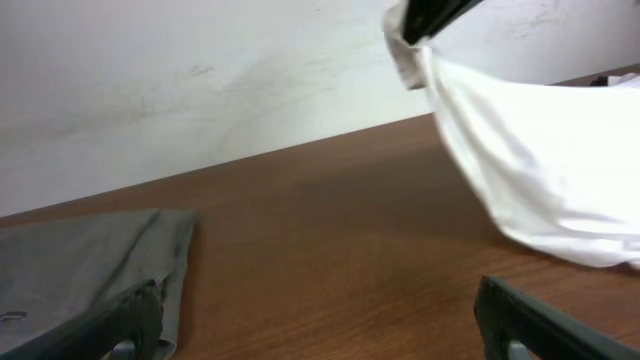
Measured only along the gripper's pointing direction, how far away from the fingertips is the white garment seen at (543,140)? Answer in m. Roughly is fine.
0.18

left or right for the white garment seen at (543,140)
right

